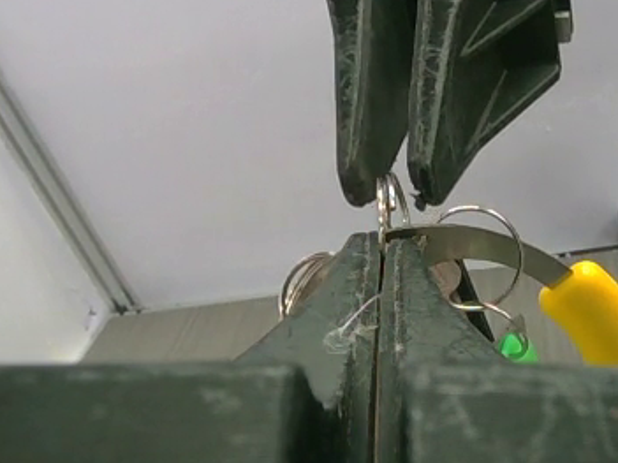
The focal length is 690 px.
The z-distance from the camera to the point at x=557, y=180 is 0.792m.
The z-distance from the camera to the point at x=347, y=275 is 0.118m.
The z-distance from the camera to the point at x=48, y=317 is 0.961m.
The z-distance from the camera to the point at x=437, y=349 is 0.086m.
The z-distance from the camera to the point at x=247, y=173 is 0.891m.
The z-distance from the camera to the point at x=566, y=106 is 0.735m.
